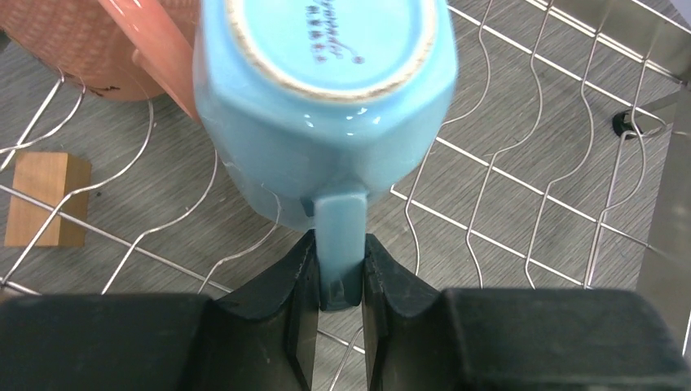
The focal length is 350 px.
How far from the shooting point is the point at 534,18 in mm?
289

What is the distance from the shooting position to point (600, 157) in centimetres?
27.6

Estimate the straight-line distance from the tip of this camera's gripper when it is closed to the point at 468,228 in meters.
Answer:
0.131

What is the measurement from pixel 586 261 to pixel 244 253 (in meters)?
0.245

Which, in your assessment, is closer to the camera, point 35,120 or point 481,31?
point 35,120

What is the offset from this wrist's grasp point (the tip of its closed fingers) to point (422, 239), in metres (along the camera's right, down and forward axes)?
(0.055, 0.011, 0.090)

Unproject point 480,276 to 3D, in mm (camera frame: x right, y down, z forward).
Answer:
(92, 54, 240)

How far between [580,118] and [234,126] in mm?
295

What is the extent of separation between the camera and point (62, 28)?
0.134m

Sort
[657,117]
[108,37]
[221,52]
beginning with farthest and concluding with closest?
[657,117] > [108,37] > [221,52]

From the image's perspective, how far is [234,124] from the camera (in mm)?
82

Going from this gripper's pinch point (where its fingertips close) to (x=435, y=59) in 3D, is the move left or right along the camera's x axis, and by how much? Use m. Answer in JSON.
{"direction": "right", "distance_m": 0.024}

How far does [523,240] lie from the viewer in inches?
9.93

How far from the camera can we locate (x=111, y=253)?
20.6cm

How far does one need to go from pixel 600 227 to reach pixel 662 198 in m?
0.052

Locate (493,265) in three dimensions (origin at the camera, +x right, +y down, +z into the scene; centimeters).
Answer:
(10.3, 4.8, 24.5)

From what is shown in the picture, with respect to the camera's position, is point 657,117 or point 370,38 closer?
point 370,38

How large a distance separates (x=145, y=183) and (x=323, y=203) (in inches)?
6.44

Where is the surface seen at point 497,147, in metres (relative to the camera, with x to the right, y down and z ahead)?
(0.114, -0.038, 0.262)

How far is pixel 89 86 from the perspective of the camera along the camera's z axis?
172 mm

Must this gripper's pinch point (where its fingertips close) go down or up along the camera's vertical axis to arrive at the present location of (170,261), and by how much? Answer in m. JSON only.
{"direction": "down", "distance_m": 0.021}

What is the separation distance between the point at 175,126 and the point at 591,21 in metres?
0.280

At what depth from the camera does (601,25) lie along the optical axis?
22.9 centimetres

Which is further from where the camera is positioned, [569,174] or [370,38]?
[569,174]

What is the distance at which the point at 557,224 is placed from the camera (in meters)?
0.259

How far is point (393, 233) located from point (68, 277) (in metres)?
0.196

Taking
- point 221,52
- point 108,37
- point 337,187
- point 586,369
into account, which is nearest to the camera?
point 586,369
